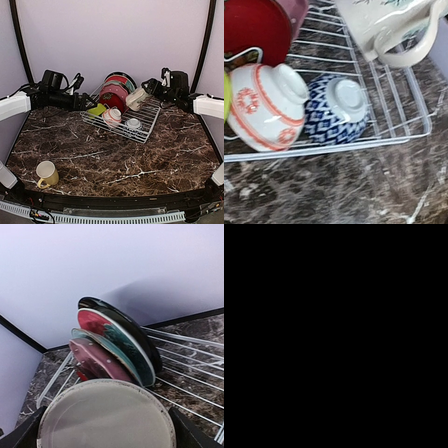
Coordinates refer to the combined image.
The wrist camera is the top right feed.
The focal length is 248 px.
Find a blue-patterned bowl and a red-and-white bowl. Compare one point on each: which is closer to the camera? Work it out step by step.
Blue-patterned bowl: at (339, 107), depth ≈ 32.2 cm
Red-and-white bowl: at (268, 107), depth ≈ 23.3 cm
Comparison: 23.3 < 32.2
Closer: red-and-white bowl
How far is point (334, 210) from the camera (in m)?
0.338
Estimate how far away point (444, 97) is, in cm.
62.8
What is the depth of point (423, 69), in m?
0.627
